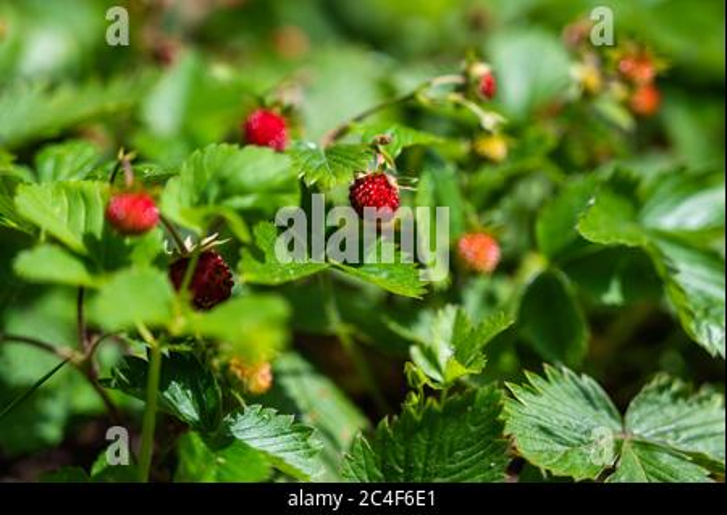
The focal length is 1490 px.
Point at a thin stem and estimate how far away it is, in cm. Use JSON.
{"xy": [149, 406], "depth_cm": 28.5}
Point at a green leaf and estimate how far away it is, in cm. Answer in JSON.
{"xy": [609, 439], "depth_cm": 32.4}
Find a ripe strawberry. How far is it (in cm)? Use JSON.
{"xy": [204, 280], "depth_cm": 29.0}
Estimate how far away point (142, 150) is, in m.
0.404
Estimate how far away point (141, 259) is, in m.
0.284
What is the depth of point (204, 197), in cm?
28.2
